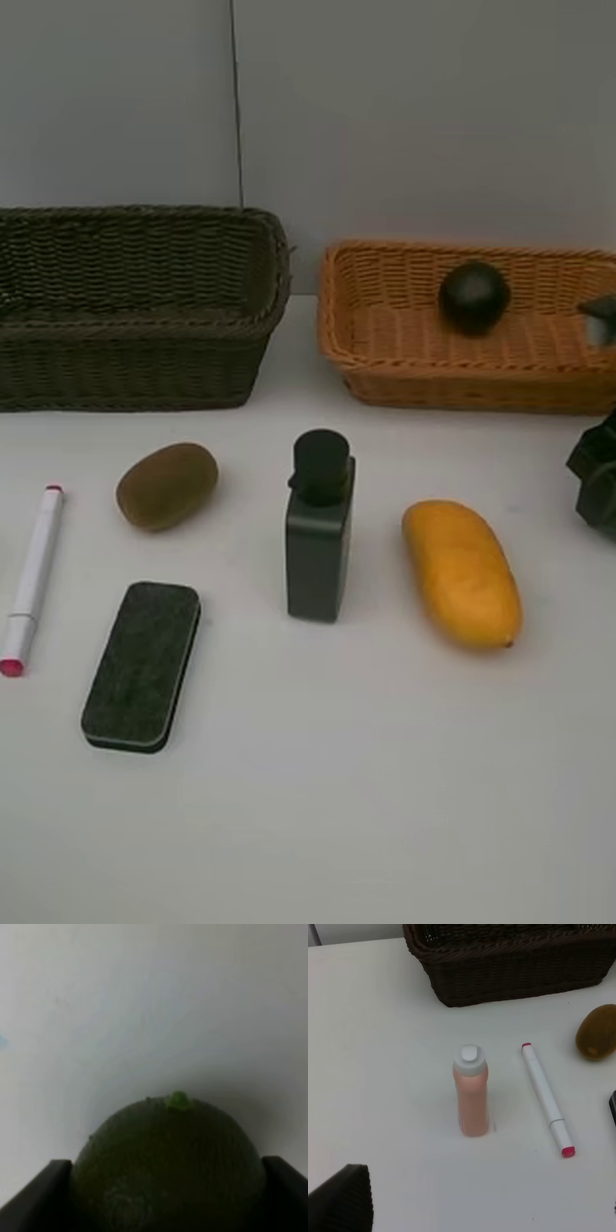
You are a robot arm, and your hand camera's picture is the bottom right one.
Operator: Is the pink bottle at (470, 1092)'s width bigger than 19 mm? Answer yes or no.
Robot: yes
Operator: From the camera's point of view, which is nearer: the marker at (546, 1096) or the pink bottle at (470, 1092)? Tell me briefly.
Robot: The pink bottle, by the look of it.
